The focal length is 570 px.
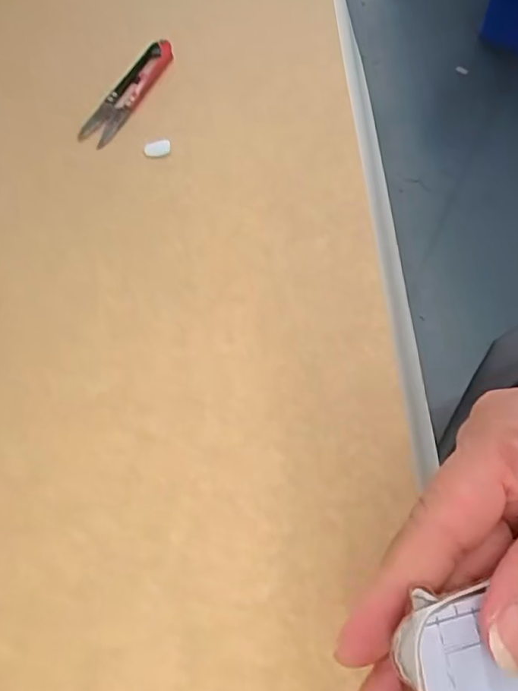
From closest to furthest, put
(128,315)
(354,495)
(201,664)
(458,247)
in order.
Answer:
(201,664) → (354,495) → (128,315) → (458,247)

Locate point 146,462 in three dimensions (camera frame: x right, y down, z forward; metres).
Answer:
(-0.056, 0.058, 0.286)

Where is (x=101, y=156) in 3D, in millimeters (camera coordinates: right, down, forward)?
(-104, -125, 377)

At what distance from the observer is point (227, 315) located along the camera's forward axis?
1.054ft

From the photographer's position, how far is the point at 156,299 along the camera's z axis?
327mm

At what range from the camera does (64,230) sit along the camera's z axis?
1.152ft

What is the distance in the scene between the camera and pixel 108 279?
33.5cm

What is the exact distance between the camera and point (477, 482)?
0.170 metres

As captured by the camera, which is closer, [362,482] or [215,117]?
[362,482]

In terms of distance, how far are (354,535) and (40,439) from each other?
6.40 inches

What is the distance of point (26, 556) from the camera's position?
0.881 ft

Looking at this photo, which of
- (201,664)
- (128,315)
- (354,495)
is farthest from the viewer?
(128,315)

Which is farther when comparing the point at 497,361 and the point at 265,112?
the point at 497,361

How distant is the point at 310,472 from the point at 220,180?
18.9 cm

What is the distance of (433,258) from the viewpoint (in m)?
1.328

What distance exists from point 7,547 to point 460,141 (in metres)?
1.555

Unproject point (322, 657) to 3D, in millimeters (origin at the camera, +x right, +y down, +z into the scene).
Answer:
(27, 130, 242)

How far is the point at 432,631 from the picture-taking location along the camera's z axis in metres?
0.156

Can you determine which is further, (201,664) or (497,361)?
(497,361)

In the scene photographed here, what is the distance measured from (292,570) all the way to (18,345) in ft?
0.624

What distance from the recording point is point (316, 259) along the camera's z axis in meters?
0.328

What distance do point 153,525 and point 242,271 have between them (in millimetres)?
145

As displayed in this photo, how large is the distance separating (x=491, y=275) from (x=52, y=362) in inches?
48.45
